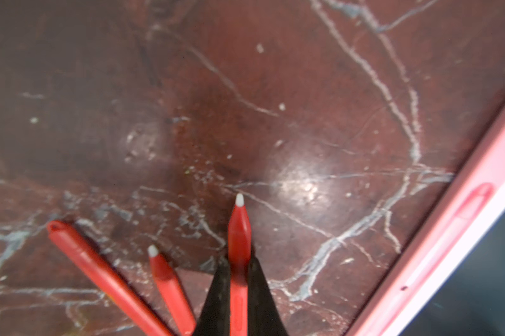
Q: How far away from the fingertips is the slim red plastic stylus at x=239, y=229 (mm)?
A: approx. 23 mm
